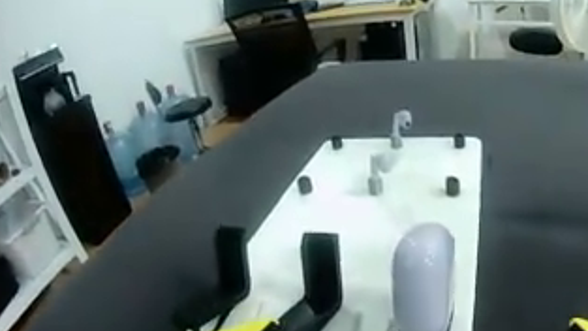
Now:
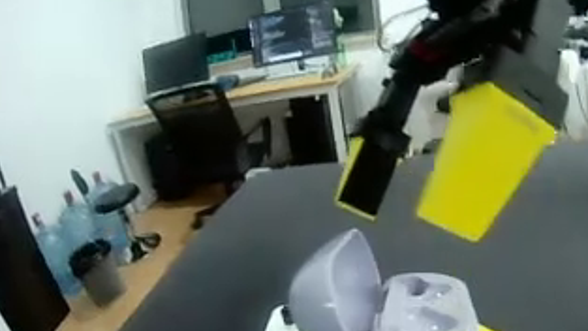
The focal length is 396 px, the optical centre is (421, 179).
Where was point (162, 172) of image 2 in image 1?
[235, 87]
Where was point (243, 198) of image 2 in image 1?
[312, 81]
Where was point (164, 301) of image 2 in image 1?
[231, 143]
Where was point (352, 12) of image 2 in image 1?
out of view
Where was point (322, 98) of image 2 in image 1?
[398, 25]
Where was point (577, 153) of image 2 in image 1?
out of view
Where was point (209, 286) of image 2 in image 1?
[273, 133]
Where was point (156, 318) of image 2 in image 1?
[222, 153]
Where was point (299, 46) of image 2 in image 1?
out of view
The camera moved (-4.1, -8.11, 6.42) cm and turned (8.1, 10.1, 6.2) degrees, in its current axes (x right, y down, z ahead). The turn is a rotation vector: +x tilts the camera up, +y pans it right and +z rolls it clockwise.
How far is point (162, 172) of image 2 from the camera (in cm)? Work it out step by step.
Same point in image 1: (235, 87)
Lens distortion: too large to triangulate
Depth ≈ 249.9 cm
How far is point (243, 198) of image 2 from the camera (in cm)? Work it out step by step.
Same point in image 1: (312, 81)
Lens distortion: too large to triangulate
Depth ≈ 57.1 cm
